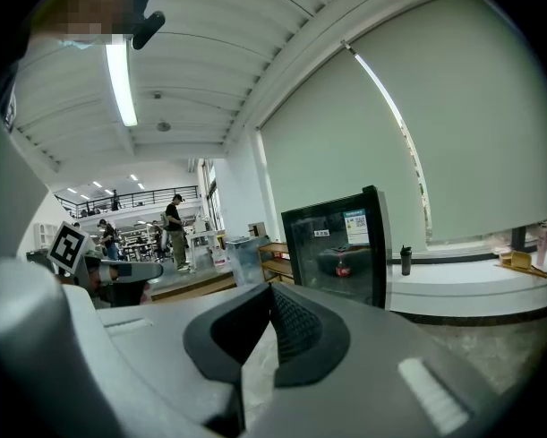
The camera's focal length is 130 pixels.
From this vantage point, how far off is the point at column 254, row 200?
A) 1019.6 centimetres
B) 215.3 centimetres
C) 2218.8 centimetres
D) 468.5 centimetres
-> B
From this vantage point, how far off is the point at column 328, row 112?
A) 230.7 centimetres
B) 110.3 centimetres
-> B
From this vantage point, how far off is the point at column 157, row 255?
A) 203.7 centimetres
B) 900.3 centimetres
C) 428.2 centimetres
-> C
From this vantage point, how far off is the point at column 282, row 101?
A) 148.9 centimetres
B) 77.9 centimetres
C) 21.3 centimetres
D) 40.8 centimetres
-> A
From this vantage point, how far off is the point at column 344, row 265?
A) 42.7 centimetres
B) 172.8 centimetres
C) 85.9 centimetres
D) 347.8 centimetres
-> A
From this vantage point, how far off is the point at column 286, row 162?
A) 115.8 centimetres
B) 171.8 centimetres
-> B
